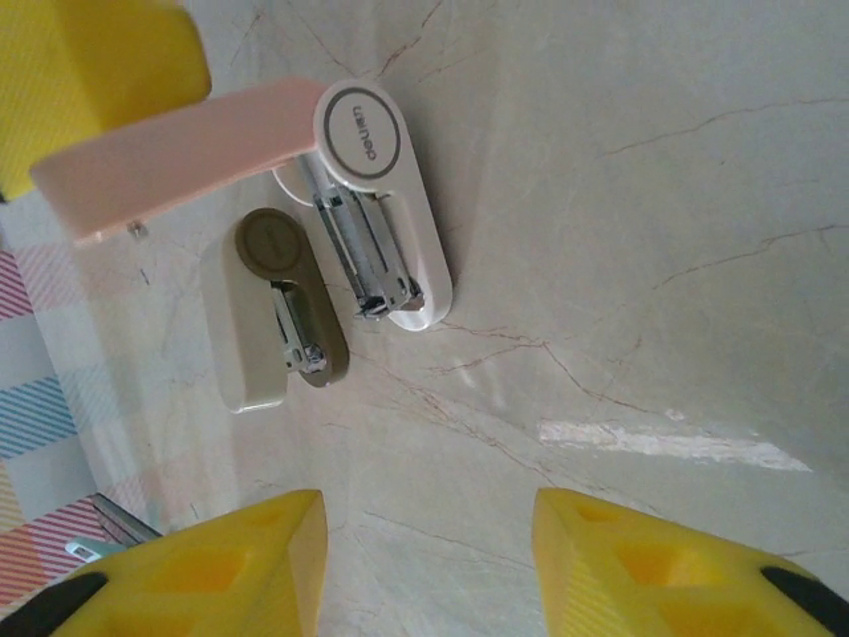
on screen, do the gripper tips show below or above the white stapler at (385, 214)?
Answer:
The gripper tips appear below the white stapler at (385, 214) in the frame.
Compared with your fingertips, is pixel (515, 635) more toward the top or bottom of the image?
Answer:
Pixel (515, 635) is nearer the bottom of the image than the fingertips.
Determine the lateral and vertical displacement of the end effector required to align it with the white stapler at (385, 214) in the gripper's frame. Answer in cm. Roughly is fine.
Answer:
It's 1 centimeter left and 4 centimeters up.
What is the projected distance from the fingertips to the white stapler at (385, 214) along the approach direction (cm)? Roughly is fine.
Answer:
That'd be 6 centimeters.
